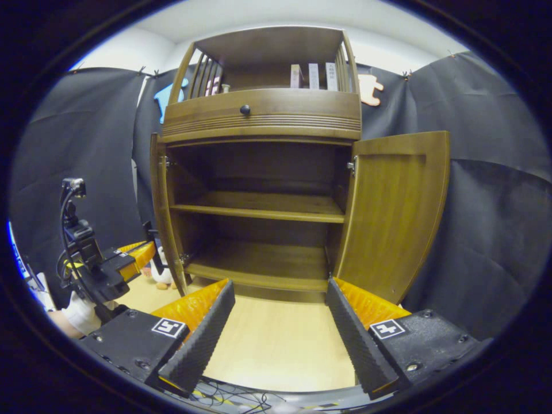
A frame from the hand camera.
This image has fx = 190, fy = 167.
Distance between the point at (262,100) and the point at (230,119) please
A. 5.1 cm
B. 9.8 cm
B
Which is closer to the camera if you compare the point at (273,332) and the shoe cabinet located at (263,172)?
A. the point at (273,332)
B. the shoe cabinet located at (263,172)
A
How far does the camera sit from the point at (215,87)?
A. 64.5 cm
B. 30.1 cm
A
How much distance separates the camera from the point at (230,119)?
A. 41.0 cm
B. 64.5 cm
A
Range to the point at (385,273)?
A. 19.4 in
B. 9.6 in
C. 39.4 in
B
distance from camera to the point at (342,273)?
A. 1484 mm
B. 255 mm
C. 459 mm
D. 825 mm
C
